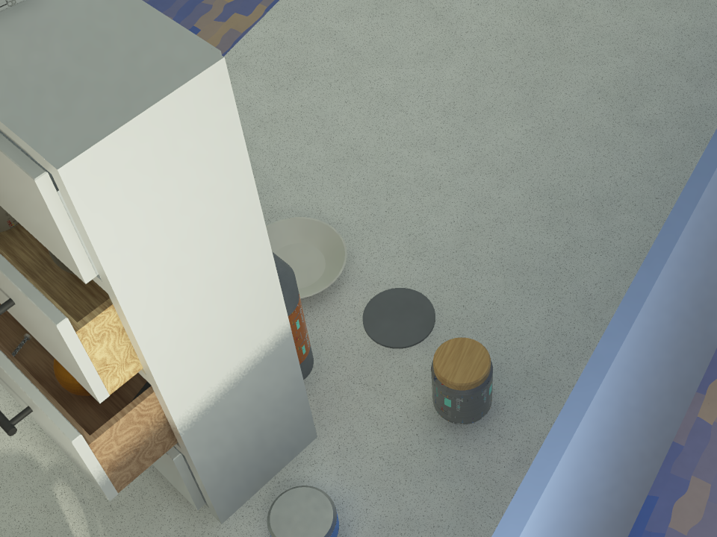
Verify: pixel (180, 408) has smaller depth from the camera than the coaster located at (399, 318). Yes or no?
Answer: yes
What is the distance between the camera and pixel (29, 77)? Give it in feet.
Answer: 2.7
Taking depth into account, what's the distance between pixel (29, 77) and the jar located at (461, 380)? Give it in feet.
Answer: 2.1
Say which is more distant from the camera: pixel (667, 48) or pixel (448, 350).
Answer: pixel (667, 48)
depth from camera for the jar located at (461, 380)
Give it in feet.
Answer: 4.0
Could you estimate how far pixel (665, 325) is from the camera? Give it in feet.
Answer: 4.0
